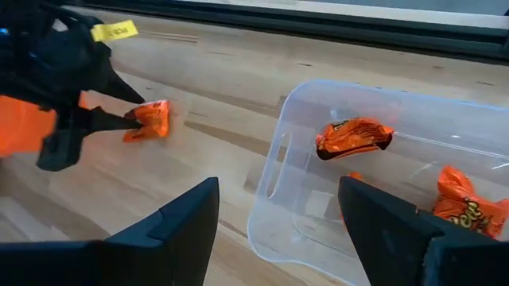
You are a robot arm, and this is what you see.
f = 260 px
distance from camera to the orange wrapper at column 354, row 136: 23.2 centimetres.
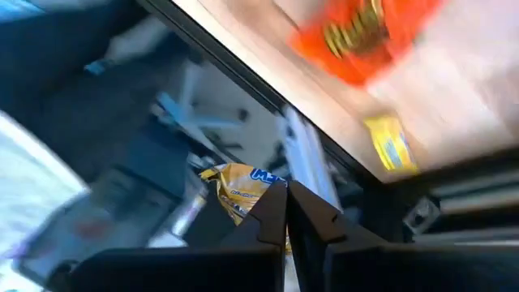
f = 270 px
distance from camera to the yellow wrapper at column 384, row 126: 17.5 centimetres.
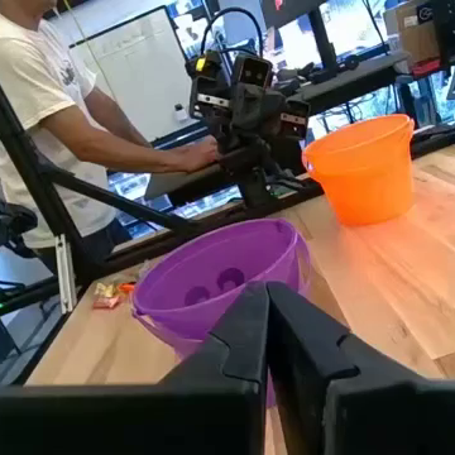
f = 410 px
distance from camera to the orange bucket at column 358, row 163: 51.7 centimetres.
